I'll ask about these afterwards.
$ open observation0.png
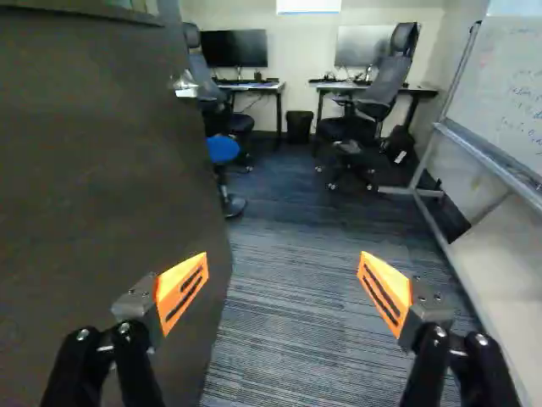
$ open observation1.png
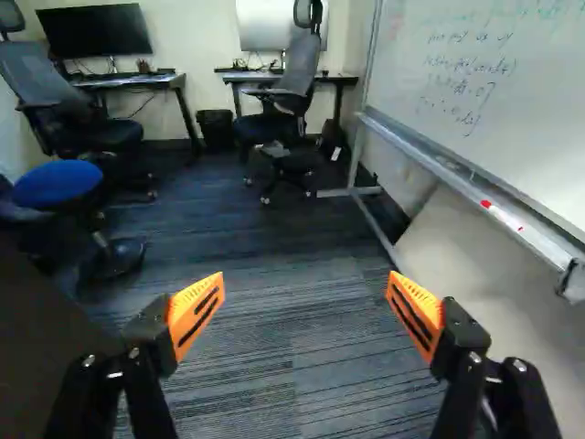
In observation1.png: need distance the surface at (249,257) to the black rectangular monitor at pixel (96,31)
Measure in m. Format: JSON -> {"estimate_m": 2.378}
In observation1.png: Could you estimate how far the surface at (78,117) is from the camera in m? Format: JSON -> {"estimate_m": 1.552}
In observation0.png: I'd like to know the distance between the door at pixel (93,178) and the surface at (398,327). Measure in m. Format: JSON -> {"estimate_m": 0.461}
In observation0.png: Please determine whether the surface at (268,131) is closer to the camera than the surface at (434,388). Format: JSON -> {"estimate": false}
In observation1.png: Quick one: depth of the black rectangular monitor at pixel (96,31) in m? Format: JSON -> {"estimate_m": 1.775}
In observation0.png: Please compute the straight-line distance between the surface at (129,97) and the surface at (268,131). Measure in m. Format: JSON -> {"estimate_m": 2.945}
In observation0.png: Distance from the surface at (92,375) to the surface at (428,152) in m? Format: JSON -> {"estimate_m": 2.027}
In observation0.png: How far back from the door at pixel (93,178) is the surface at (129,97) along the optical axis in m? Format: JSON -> {"estimate_m": 0.067}
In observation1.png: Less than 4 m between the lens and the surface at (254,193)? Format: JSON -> {"estimate": true}
